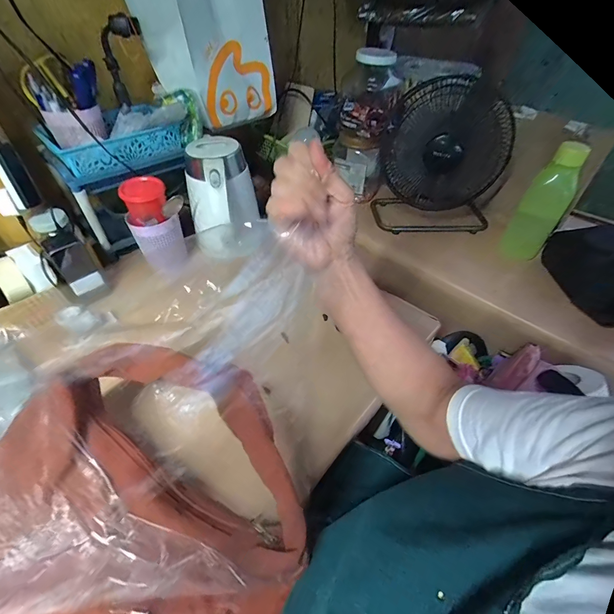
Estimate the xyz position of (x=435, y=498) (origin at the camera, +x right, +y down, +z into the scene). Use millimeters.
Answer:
(109, 163, 280)

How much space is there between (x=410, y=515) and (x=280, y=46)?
3.846ft

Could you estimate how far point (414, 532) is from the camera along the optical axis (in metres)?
0.255

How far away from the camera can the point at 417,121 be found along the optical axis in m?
0.914

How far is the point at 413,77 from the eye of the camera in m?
0.832

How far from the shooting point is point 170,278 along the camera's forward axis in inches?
28.14

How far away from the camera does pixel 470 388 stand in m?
0.348

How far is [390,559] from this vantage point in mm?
250

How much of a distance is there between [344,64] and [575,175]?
0.641 metres

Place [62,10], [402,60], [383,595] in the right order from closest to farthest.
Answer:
[383,595] < [62,10] < [402,60]

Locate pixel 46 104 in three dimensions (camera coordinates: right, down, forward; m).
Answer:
(-0.467, -0.363, 0.590)

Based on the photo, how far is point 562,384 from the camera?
1.750 ft

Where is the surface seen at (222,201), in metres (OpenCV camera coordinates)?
(-0.157, -0.196, 0.609)

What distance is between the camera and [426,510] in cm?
27.2

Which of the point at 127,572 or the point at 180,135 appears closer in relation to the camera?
the point at 127,572

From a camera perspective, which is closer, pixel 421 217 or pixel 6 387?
pixel 6 387

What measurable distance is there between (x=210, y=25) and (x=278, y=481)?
83.7cm

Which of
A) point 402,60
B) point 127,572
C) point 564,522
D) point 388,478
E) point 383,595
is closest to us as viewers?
point 564,522

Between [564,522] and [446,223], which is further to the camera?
[446,223]

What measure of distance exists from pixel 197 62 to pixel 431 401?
0.748 m

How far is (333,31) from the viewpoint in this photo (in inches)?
34.69

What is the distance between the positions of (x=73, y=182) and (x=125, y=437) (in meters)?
0.487

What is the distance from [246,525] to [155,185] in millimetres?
582
